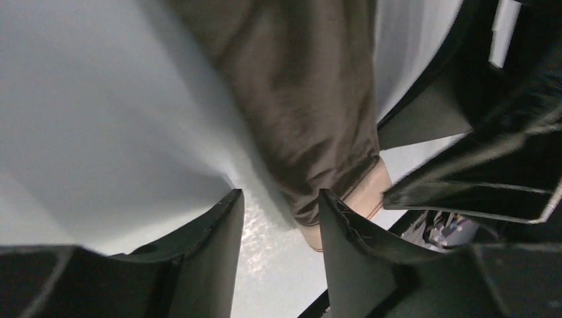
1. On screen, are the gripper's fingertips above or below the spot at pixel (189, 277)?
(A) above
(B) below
A
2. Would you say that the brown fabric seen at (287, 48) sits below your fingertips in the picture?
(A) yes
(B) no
B
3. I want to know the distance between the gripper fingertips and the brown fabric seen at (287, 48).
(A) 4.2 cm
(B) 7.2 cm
B
